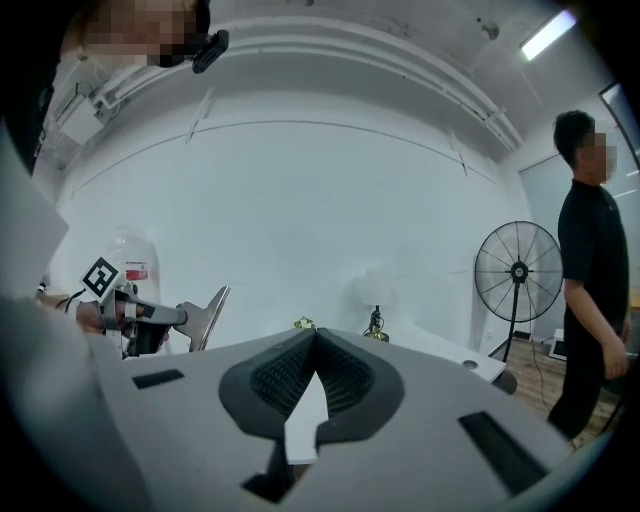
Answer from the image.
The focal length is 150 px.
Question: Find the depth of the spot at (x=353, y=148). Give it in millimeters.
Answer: The camera is 947 millimeters from the spot at (x=353, y=148).

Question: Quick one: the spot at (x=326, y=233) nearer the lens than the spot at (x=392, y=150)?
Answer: Yes

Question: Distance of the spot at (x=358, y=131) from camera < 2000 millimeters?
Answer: Yes

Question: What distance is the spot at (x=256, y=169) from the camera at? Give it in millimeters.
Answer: I'd say 851 millimeters.

